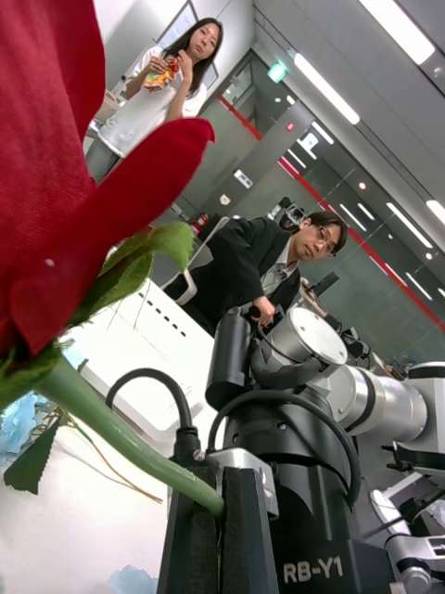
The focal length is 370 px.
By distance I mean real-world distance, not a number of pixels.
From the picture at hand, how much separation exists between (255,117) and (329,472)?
568.2cm

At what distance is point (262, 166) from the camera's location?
5.194 meters

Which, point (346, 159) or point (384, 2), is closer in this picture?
point (384, 2)

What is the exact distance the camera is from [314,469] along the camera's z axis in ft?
0.695

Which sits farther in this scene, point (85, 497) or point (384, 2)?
point (384, 2)

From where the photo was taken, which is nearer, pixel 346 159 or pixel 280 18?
pixel 280 18

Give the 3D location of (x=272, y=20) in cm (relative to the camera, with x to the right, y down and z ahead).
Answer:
(61.2, -328.6, 427.0)

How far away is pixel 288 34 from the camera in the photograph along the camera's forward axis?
420.9 cm

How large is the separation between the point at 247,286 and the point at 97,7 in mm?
2498

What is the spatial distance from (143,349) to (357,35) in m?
3.813

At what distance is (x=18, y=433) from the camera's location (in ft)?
1.289

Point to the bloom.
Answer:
(66, 176)

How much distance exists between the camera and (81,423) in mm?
514

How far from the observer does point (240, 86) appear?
516.1cm

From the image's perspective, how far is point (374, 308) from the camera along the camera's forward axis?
17.340 feet

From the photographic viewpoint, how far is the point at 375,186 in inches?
199.80

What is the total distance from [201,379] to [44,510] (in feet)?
1.105

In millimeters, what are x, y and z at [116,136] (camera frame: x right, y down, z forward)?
(-604, -931, 2098)
